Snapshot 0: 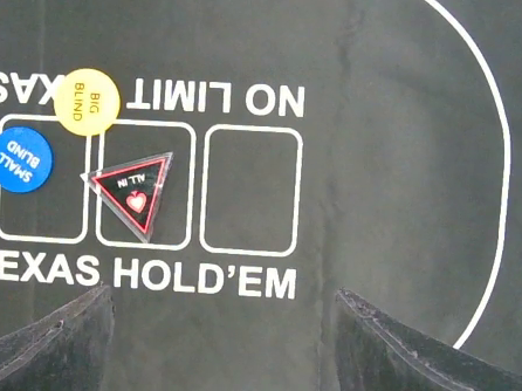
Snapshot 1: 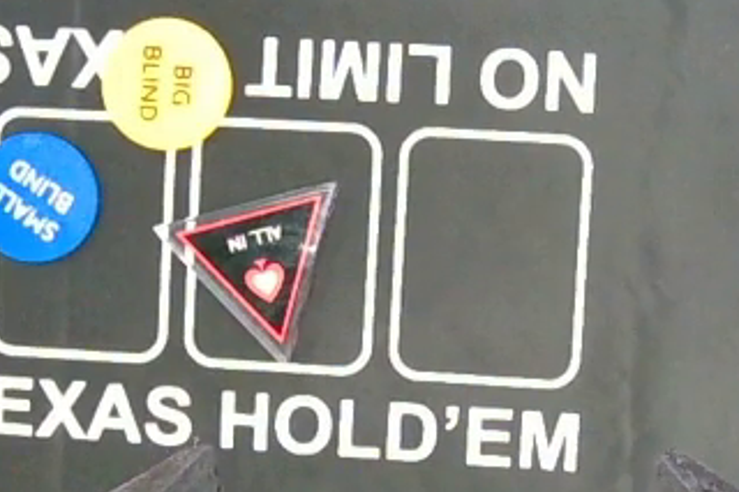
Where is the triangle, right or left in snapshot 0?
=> Left
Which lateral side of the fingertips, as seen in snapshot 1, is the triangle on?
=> Left
